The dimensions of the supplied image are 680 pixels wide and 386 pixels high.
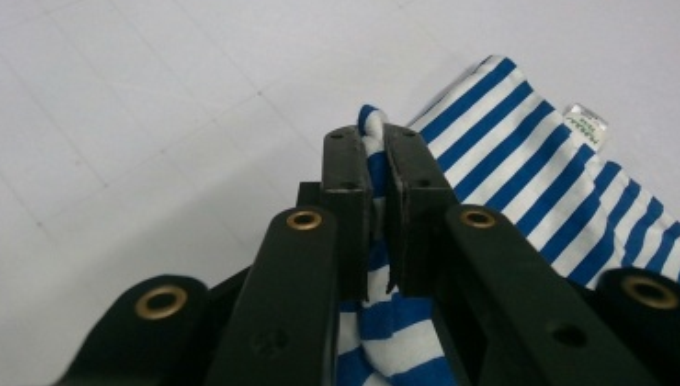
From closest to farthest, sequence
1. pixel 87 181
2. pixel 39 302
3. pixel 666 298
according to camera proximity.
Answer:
pixel 666 298 → pixel 39 302 → pixel 87 181

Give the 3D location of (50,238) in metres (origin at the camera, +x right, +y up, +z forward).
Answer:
(-0.125, -0.019, 0.174)

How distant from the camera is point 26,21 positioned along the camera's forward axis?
208 millimetres

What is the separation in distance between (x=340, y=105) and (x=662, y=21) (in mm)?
298

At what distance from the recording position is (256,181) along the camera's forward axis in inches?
7.94

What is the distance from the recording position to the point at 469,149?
0.230 metres

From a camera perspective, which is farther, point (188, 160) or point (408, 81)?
point (408, 81)

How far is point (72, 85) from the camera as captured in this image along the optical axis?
0.200 m

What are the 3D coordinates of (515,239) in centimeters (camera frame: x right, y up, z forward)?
(3.2, -0.9, 7.2)

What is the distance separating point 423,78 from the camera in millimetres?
247

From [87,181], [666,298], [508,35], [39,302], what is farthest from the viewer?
[508,35]

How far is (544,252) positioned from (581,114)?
108 millimetres

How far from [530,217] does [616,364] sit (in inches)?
7.52

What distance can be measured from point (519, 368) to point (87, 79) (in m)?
0.229

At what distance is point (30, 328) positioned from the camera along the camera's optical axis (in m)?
0.162

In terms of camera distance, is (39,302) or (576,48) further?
(576,48)

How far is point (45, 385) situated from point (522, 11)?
0.351 meters

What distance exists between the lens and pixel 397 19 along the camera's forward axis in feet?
0.854

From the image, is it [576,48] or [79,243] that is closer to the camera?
[79,243]

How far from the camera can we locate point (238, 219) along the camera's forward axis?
19.3 centimetres

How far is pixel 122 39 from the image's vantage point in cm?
21.5

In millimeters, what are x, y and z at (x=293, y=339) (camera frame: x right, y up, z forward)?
(-6, -19, 53)

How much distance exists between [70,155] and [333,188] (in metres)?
0.162
